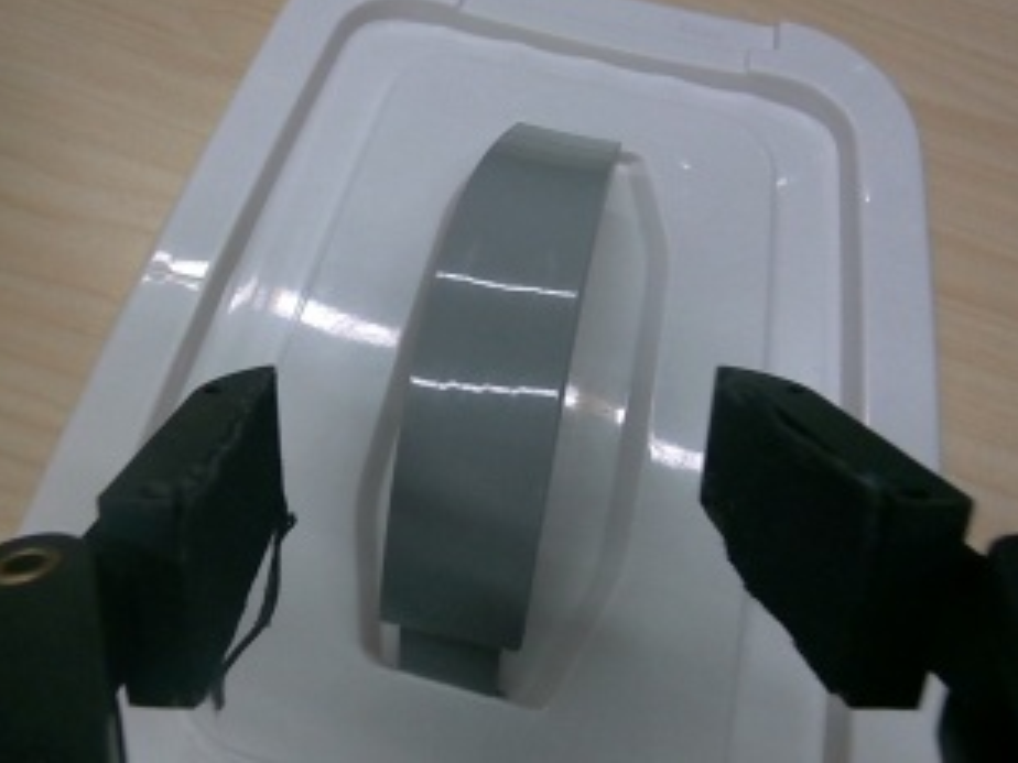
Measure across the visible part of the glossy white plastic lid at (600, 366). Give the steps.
True size ≈ 18.7 cm
Edges: (97, 366), (933, 366)
Size in the image = 933 − 97 = 836 px
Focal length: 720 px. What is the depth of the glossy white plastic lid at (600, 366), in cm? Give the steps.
Depth = focal length × true size / size in the image = 720 × 18.7 / 836 = 16.1 cm
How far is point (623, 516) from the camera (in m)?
0.15
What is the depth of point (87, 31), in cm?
20.1
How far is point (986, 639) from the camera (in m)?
0.06
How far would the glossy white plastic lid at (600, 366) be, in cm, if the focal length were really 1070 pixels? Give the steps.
Depth = focal length × true size / size in the image = 1070 × 18.7 / 836 = 23.9 cm
